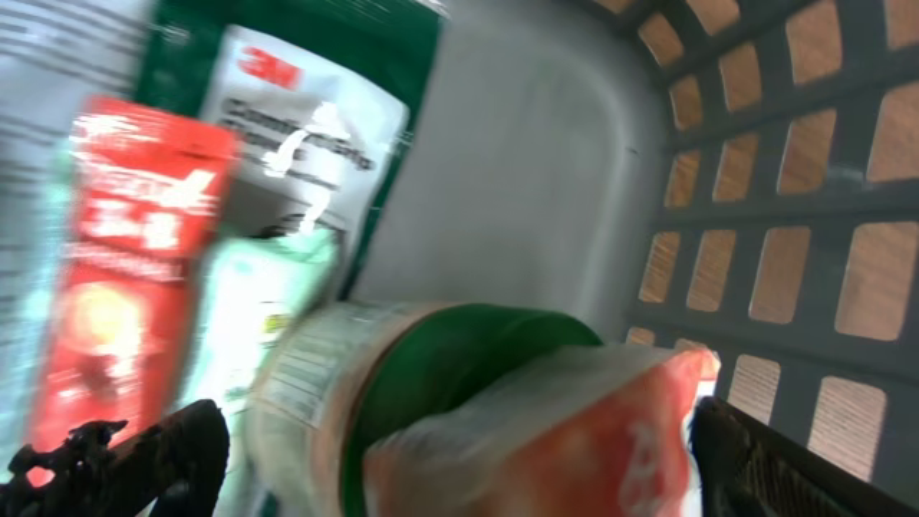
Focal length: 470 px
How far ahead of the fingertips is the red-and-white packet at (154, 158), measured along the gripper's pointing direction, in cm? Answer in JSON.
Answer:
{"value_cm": 3.6}
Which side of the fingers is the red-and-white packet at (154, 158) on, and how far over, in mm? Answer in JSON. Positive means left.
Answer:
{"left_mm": 71}
